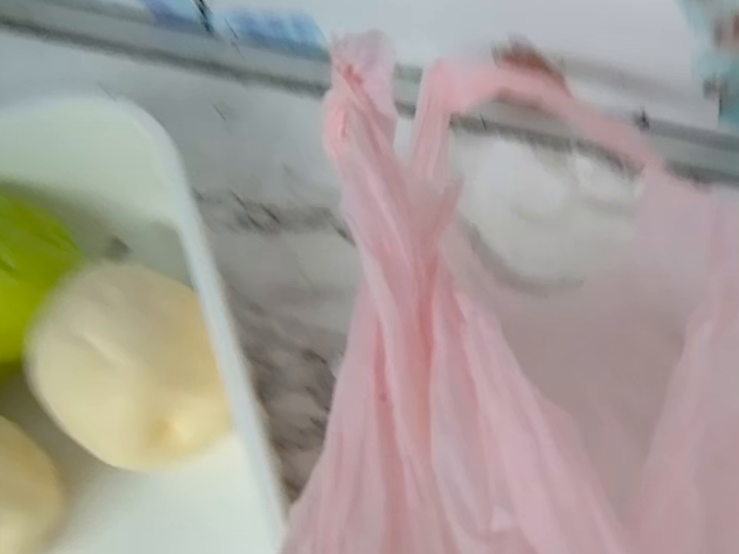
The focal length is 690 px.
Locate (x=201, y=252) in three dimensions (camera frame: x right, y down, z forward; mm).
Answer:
(-62, -7, 311)

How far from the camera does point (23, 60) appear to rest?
0.48 meters

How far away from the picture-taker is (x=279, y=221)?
39.2 cm

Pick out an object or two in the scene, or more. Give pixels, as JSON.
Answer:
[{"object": "crinkled pink bag", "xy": [549, 519]}]

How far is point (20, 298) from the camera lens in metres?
0.34

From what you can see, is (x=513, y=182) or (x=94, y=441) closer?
(x=94, y=441)

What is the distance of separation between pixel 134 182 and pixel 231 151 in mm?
65

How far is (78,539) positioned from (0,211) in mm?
133

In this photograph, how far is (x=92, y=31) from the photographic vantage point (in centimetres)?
48.2

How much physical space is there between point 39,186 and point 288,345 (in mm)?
123

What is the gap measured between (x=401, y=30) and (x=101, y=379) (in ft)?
0.78

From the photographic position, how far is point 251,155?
0.42m

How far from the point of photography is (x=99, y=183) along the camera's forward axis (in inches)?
14.63

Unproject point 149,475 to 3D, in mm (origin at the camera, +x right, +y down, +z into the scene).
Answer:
(-93, 85, 341)

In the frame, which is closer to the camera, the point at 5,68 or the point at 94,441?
the point at 94,441

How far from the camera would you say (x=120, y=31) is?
0.48m

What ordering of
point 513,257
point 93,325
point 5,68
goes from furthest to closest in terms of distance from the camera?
point 5,68
point 513,257
point 93,325

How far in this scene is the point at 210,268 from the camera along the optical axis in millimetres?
307
